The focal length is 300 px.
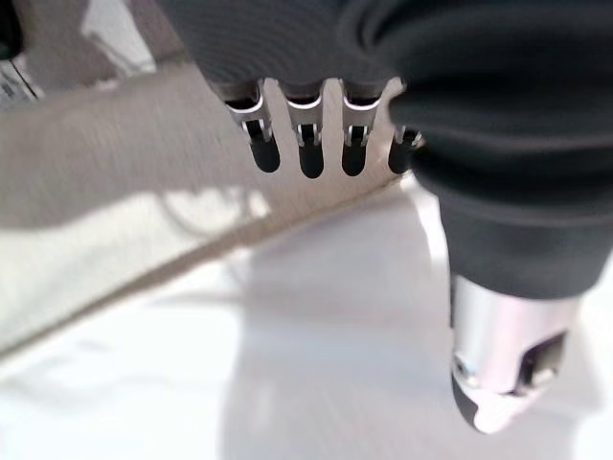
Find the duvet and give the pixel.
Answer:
(315, 364)

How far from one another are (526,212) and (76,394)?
290 millimetres

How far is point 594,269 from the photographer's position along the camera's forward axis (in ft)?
0.261

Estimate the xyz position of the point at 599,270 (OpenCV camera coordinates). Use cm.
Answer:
(7.7, 0.6, 8.0)

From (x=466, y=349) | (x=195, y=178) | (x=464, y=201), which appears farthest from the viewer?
(x=195, y=178)

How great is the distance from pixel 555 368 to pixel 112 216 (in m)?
0.289

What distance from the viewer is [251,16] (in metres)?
0.066

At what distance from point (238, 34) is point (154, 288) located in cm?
21.4

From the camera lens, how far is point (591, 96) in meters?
0.057

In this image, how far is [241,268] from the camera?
0.244 metres

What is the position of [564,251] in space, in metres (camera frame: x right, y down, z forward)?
(0.064, 0.001, 0.077)

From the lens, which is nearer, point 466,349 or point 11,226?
point 466,349

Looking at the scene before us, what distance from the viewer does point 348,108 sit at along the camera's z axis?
159mm

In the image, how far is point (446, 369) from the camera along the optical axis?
0.222 m

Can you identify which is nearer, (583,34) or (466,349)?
(583,34)

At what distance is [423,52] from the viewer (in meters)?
0.058

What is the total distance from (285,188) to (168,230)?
10.2cm

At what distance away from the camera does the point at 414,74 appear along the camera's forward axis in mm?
62
